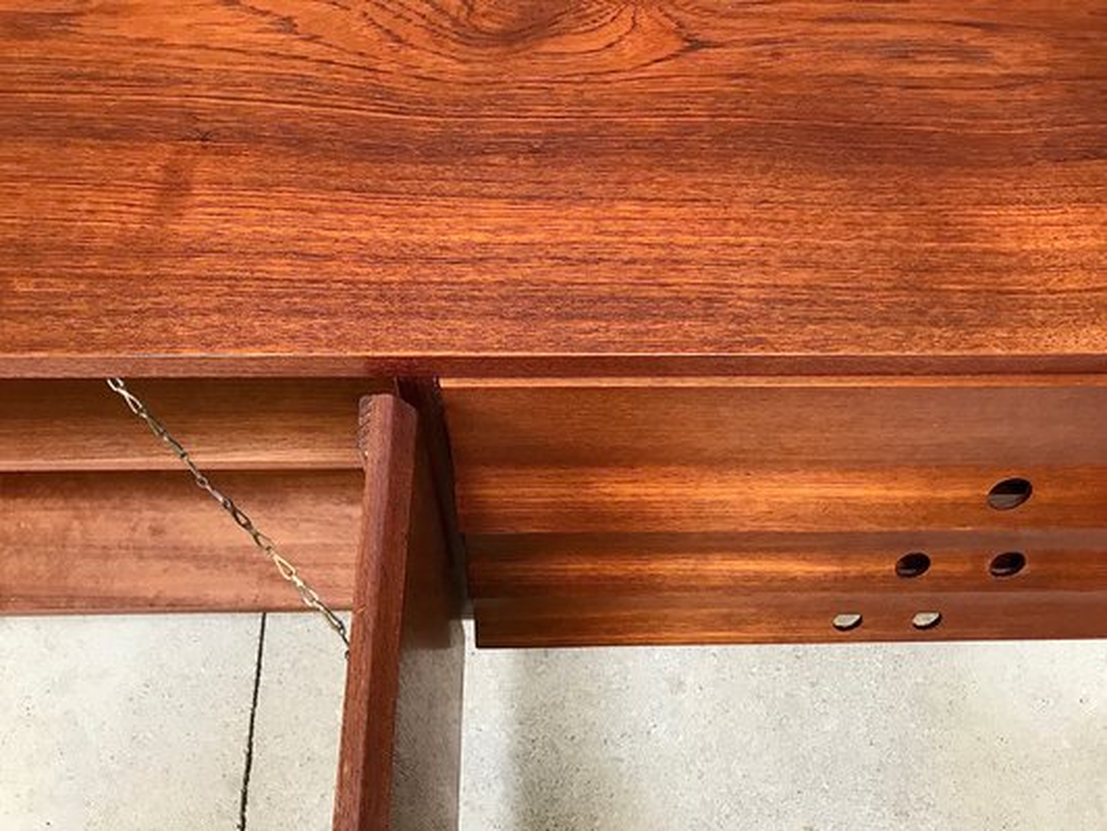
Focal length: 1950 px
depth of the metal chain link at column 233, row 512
149.3 centimetres
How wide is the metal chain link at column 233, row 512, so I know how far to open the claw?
0.8 centimetres
